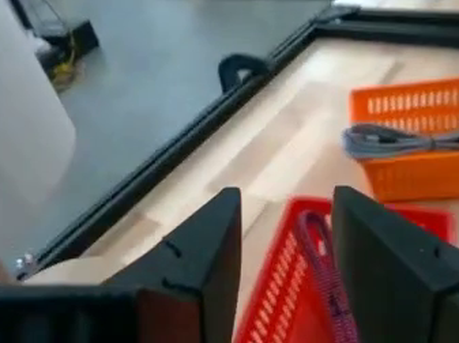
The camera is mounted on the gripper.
remaining fingertip advance to the red basket seen at (283,338)?
Answer:
Approx. 126 mm.
In order to align with the orange basket seen at (443,106), should the arm translate left or right?
Answer:
Right.
How far must you still advance to be level with the orange basket seen at (443,106)?
Answer:
Approx. 305 mm.
